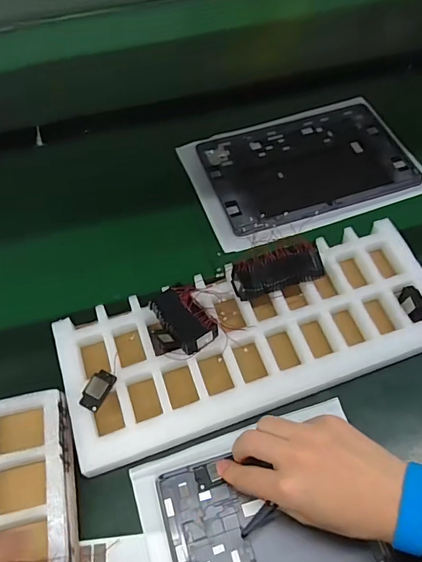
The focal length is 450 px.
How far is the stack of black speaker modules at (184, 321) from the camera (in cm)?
43.2
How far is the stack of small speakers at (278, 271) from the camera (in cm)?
45.4
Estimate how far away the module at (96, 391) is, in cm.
41.0
